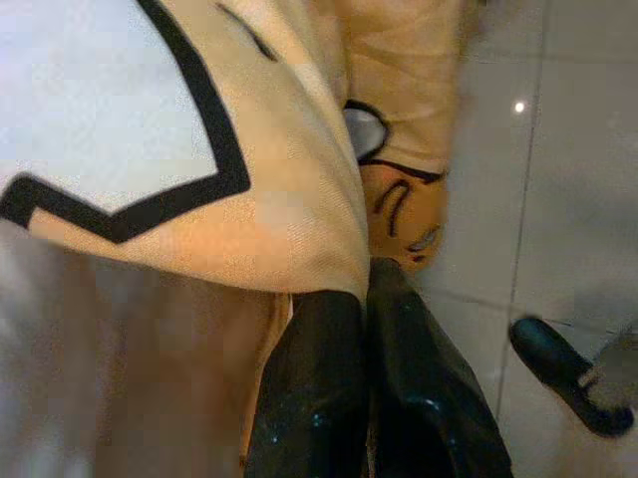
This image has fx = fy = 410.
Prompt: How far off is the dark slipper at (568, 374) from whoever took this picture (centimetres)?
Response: approx. 58.4 cm

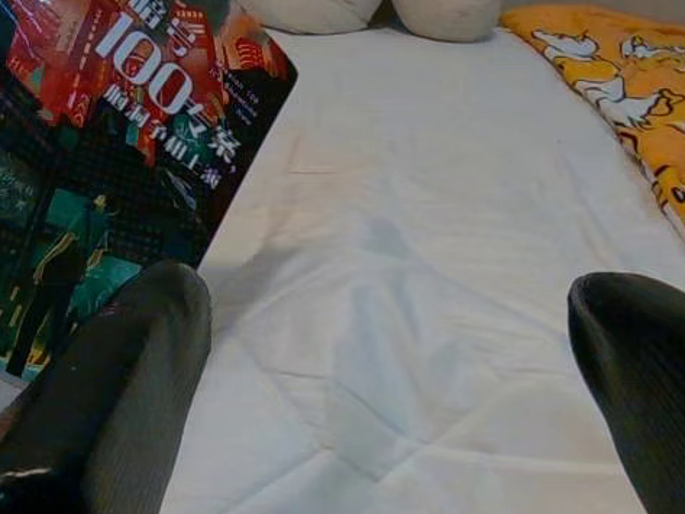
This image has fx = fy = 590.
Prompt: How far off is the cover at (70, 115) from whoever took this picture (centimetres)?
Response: approx. 22.4 cm

